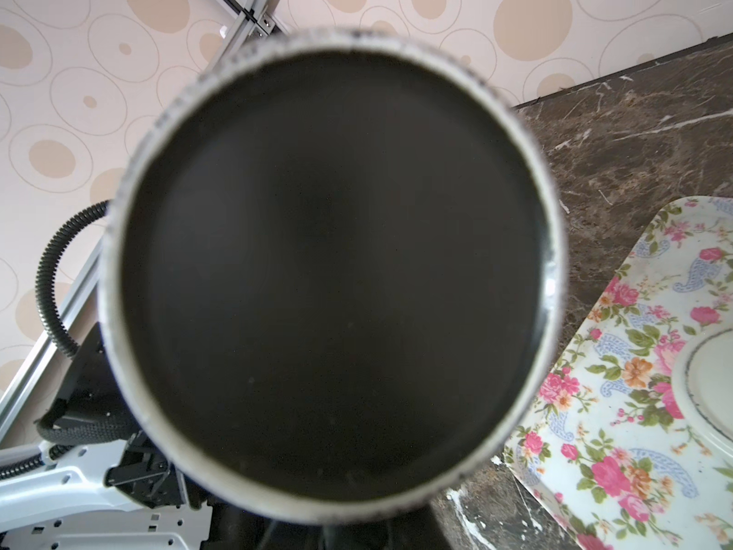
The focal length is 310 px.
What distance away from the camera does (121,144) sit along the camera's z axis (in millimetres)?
548

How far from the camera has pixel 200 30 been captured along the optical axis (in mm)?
596

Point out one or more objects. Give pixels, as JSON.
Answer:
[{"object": "mug", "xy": [330, 267]}]

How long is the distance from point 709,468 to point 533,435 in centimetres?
11.8

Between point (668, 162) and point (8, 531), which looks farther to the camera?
point (668, 162)

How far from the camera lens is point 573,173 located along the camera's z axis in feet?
1.34

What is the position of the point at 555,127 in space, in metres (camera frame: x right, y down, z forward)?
(0.278, -0.203, 0.460)

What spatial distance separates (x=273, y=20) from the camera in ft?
2.12

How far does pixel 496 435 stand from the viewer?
0.06 meters

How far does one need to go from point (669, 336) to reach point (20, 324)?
879 mm

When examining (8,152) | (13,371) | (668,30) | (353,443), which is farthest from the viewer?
(13,371)

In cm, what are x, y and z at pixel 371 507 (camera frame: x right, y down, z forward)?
(0.1, 4.1, 5.9)

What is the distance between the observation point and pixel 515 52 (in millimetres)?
496

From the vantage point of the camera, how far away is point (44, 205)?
19.73 inches

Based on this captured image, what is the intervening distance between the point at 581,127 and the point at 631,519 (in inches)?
16.52

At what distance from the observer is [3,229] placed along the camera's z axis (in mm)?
478

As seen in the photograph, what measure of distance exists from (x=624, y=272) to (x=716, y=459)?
0.15m

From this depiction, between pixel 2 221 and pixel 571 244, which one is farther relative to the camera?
pixel 2 221
